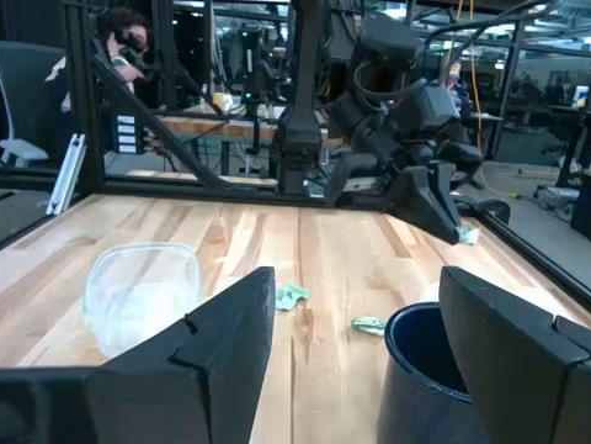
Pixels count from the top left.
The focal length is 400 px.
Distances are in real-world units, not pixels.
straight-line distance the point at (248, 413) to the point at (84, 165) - 736mm
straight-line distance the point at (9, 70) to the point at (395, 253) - 1915mm
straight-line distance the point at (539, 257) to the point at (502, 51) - 4148mm
